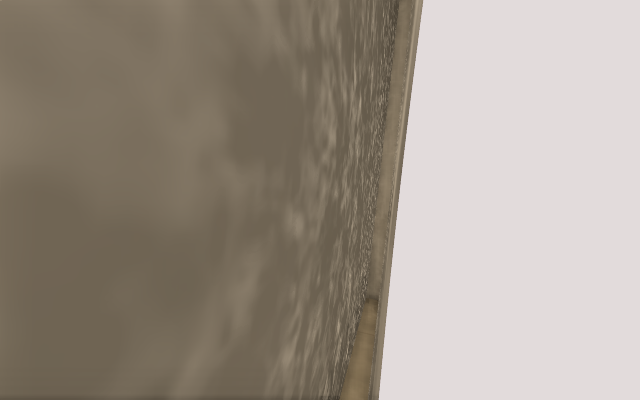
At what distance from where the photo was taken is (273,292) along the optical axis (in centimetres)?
20.0

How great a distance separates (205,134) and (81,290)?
69 millimetres

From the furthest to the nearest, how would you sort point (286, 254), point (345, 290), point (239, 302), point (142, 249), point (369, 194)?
point (369, 194) > point (345, 290) > point (286, 254) > point (239, 302) > point (142, 249)

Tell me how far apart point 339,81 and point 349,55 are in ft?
0.242

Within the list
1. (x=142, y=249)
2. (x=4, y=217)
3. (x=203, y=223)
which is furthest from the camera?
(x=203, y=223)

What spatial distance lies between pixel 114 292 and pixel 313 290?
10.26 inches

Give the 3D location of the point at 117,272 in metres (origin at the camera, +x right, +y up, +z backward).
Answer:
(-0.063, -0.023, -0.080)

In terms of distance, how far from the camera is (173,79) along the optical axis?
0.092 m

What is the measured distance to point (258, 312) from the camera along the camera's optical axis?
7.02 inches

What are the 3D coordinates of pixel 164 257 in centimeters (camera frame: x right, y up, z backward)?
(-5.9, -2.2, -9.7)

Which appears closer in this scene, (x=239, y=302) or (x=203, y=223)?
(x=203, y=223)

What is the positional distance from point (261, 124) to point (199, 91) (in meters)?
0.052

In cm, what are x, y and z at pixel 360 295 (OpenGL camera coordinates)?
(18.0, -42.6, -114.1)

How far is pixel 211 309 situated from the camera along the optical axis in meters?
0.128

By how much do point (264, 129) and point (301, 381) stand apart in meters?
0.305

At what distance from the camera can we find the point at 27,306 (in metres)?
0.060

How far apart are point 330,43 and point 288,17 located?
0.382 ft

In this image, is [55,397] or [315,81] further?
[315,81]

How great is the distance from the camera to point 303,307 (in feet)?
0.936

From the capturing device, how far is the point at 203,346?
0.409 feet

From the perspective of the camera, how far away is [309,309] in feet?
1.021

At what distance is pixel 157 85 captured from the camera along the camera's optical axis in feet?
0.284

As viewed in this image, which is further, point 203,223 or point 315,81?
point 315,81
